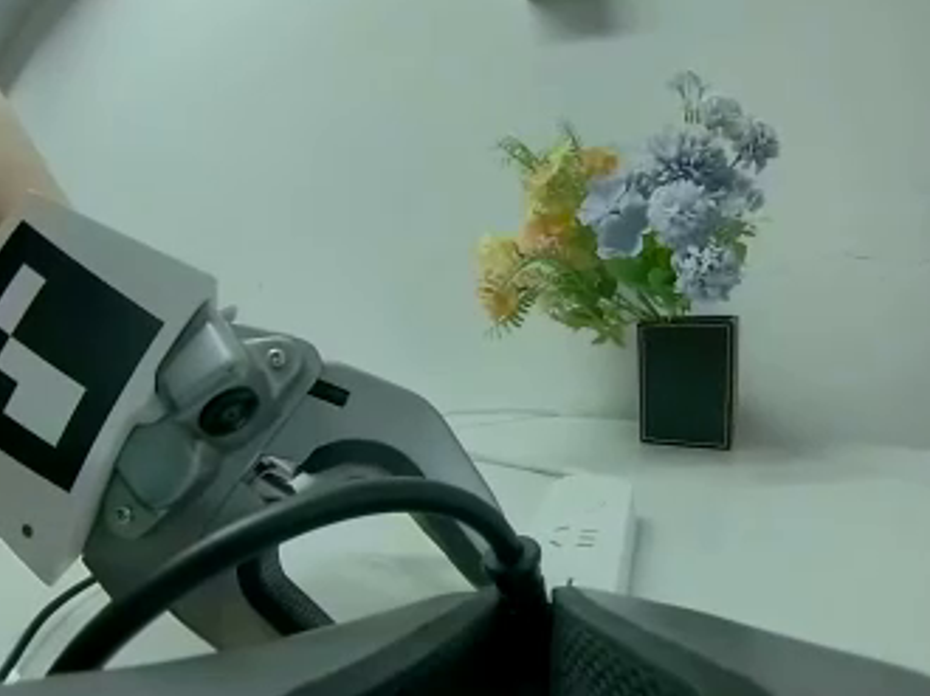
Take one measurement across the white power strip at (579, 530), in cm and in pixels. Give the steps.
True size ≈ 5.6 cm
Edge pixels: (531, 526), (635, 535)
Size in the image = sqrt((635 - 531)^2 + (535 - 526)^2) = 104 px
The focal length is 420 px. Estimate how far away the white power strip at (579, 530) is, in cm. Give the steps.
Depth = focal length * true size / size in the image = 420 * 5.6 / 104 = 22.6 cm
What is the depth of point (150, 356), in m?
0.09
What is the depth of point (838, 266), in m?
0.43
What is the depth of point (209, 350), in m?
0.10
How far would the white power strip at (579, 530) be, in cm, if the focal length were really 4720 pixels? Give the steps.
Depth = focal length * true size / size in the image = 4720 * 5.6 / 104 = 254.2 cm
